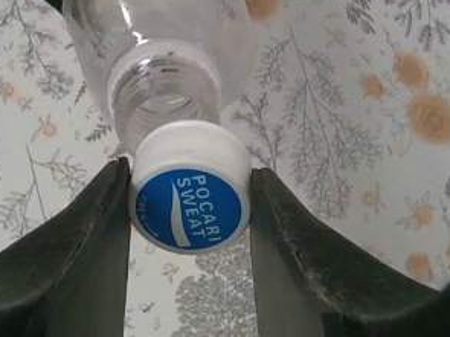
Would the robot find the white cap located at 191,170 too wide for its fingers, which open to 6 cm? No
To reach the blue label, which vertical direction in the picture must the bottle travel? Down
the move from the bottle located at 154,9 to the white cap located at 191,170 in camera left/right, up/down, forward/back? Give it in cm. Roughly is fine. 1 cm to the right, 4 cm down and 4 cm back
